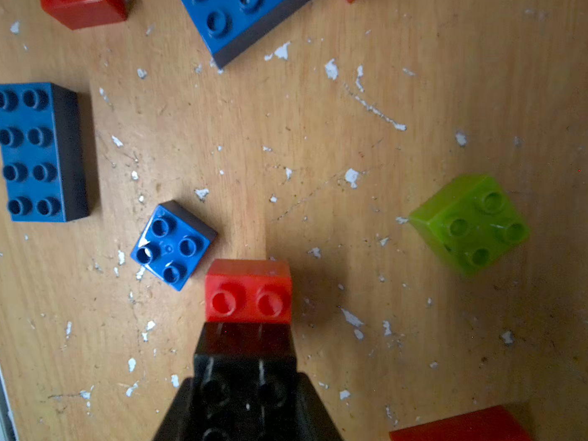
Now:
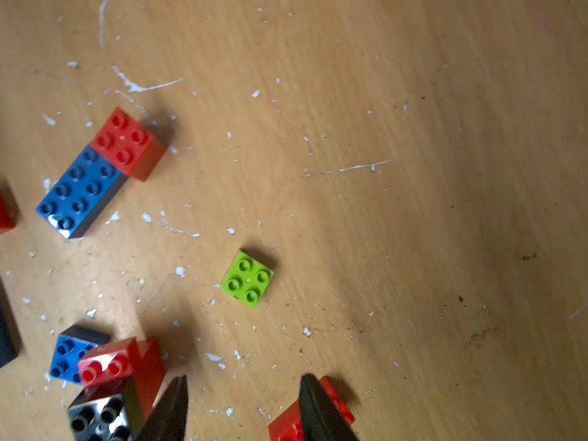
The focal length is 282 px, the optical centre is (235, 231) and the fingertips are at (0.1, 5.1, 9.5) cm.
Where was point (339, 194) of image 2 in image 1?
out of view
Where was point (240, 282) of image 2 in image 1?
[465, 228]
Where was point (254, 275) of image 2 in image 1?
[495, 224]
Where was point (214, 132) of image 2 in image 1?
out of view
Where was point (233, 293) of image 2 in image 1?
[447, 241]
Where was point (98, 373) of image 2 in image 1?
[238, 305]
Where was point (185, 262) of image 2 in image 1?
[365, 166]
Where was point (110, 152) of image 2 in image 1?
out of view
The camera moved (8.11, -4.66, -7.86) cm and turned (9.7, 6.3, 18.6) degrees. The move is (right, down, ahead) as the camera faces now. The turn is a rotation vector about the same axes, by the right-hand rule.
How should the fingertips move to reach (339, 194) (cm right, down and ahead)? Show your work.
Match in image 1: out of view, so can't triangulate
Depth ≈ 23.4 cm
Right of the camera ≈ 8.6 cm
Down from the camera ≈ -2.8 cm
Offset = (right, down, depth) − fingertips = (8.6, -2.8, 23.4) − (0.1, 5.1, 9.5) = (8.5, -7.9, 13.9) cm
Between the fingers? no
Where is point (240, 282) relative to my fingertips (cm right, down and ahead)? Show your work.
Match in image 1: (465, 228)
Lens distortion: small
Without the rotation = (465, 228) rotated by (-9.7, -6.3, -18.6) degrees = (412, 211)
Parallax in x = 412 − 240 = 172 px
Pixels from centre = 412 − 235 = 177 px
Depth = (focal length × move right − pixels from centre × move ahead) / parallax = (282 × 8.11 − 177 × (-7.86)) / 172 = (2287.02 − (-1391.22)) / 172 = 3678.24 / 172 = 21.4 cm
Right of the camera ≈ 0.4 cm
Down from the camera ≈ 3.6 cm
Offset = (right, down, depth) − fingertips = (0.4, 3.6, 21.4) − (0.1, 5.1, 9.5) = (0.3, -1.5, 11.9) cm
Between the fingers? no
